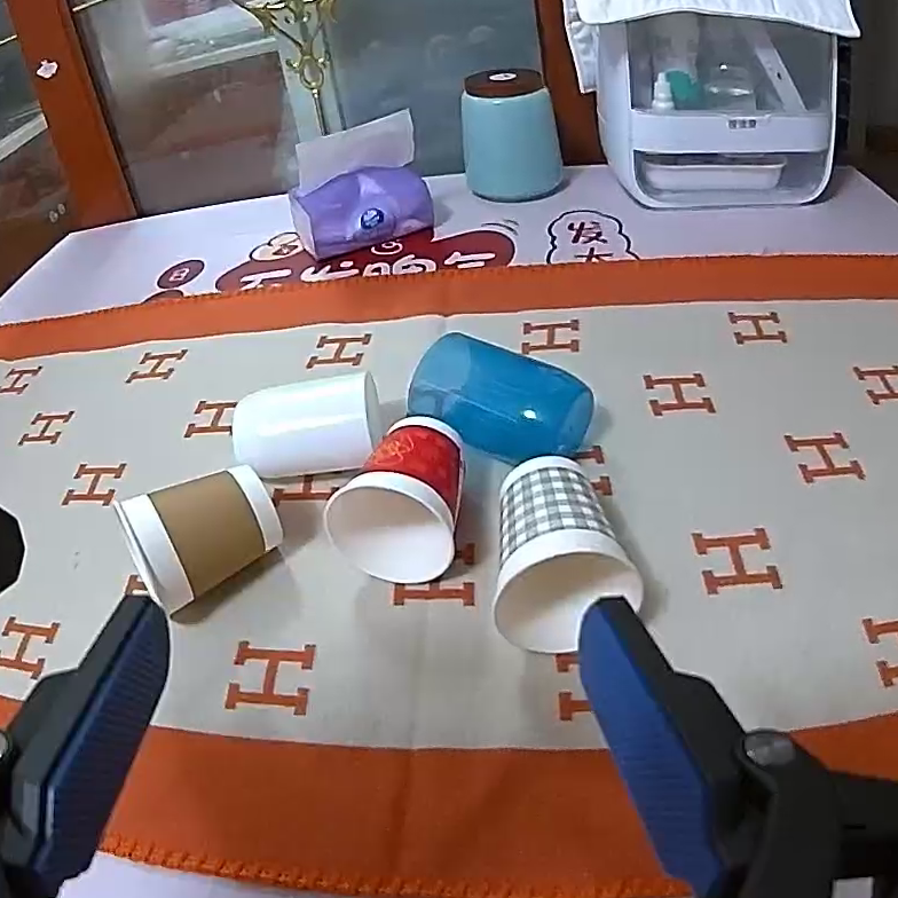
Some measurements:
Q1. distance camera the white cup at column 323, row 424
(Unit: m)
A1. About 0.434 m

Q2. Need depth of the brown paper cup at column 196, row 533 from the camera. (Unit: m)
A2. About 0.374 m

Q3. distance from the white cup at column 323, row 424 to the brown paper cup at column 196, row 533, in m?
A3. About 0.108 m

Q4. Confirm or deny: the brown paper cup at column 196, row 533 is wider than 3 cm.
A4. Yes

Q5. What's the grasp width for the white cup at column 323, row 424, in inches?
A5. About 2.3 in

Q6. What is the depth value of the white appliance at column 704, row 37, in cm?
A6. About 56.9 cm

